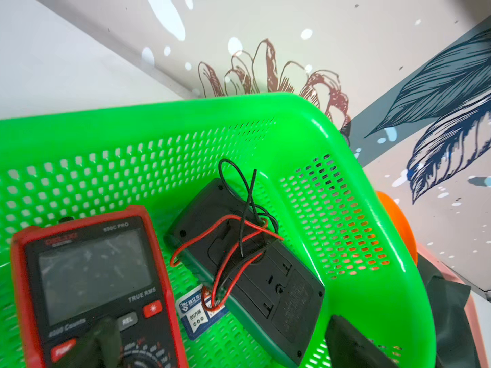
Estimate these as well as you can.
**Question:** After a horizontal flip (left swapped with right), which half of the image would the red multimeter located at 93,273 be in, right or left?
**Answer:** right

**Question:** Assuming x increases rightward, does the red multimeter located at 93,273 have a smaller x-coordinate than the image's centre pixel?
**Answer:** yes

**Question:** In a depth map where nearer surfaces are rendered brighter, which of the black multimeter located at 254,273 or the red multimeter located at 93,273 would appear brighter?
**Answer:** the red multimeter

